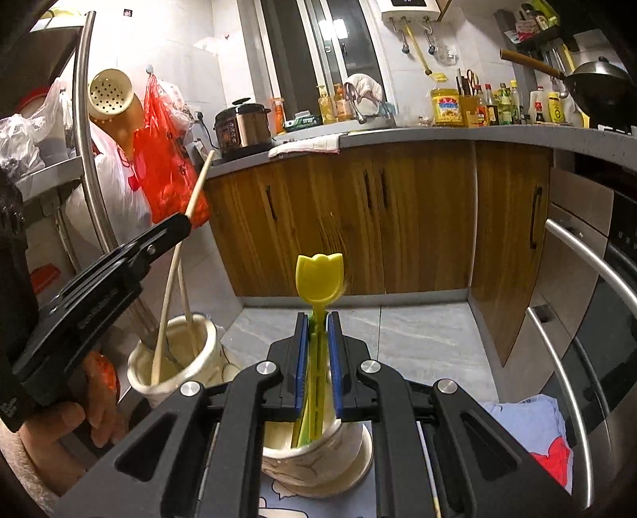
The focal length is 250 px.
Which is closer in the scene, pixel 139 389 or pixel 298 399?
pixel 298 399

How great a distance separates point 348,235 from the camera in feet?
3.288

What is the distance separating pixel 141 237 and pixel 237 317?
1.275 metres

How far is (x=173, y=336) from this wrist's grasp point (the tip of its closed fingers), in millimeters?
135

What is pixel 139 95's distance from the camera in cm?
62.5

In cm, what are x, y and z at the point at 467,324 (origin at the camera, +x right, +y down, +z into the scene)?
(66.7, 28.0, 90.5)

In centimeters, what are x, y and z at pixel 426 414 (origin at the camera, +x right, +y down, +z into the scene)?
(3.5, 4.9, 6.1)

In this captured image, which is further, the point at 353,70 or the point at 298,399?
the point at 353,70

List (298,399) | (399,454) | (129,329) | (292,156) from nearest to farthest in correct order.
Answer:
1. (399,454)
2. (298,399)
3. (129,329)
4. (292,156)

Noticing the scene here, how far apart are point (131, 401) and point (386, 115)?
148.8cm

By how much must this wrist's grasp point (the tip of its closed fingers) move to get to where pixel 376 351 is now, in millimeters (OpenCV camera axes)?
(245, 329, 797)

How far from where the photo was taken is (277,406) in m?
0.065

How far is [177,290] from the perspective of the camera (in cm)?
89.8

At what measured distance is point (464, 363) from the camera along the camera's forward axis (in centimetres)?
74.6

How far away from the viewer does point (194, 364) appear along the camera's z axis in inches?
5.13

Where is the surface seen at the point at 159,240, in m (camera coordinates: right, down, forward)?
(-0.094, -0.012, 0.126)

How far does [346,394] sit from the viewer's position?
0.232 feet

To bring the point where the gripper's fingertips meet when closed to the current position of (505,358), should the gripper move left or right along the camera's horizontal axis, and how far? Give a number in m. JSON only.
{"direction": "right", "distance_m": 0.594}

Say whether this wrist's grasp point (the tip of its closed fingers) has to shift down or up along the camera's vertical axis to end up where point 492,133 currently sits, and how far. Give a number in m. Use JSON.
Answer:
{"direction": "up", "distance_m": 0.402}

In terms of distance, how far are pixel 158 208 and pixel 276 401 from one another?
88.2 centimetres

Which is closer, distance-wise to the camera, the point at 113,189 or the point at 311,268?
the point at 311,268

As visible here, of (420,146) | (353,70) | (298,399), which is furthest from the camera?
(353,70)

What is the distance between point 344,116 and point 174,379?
1520 mm

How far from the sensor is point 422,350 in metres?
0.871

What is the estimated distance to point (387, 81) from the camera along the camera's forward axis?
116.5 cm

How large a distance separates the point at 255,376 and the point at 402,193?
0.917m

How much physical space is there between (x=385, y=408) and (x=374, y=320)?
3.552 feet
